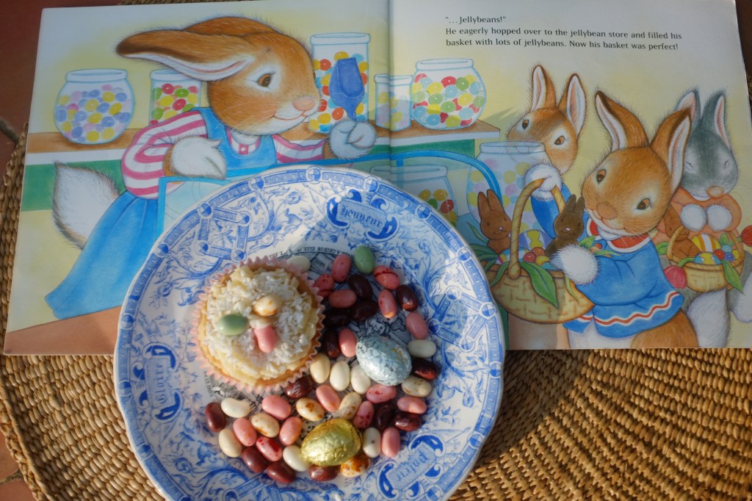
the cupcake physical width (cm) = 7.4
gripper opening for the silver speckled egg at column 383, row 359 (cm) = 2.6
